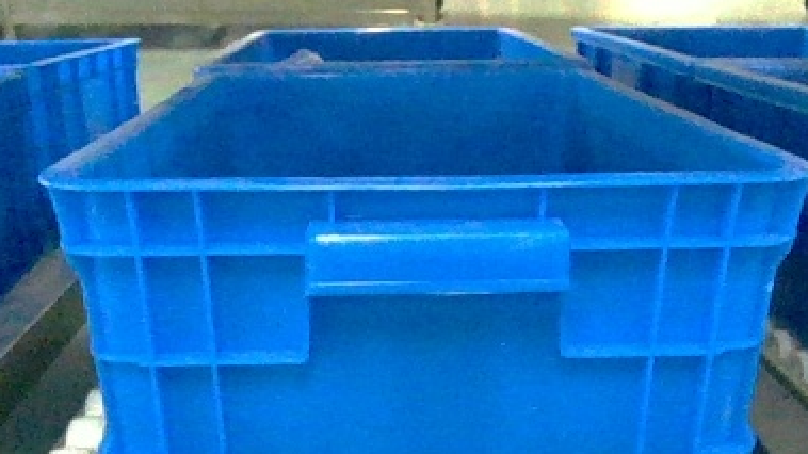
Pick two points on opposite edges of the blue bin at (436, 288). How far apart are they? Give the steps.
True size ~ 28.4 cm
Endpoints: (87, 298), (773, 279)
Size in pixels = sqrt((773 - 87)**2 + (298 - 279)**2) = 686 px
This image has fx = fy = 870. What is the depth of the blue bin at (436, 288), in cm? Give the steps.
Distance = focal length * true size / size in pixels = 870 * 28.4 / 686 = 36.0 cm
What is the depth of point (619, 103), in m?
0.604
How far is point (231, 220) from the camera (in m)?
0.334
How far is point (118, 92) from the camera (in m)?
1.049
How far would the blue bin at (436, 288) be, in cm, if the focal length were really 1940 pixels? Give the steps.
Distance = focal length * true size / size in pixels = 1940 * 28.4 / 686 = 80.3 cm
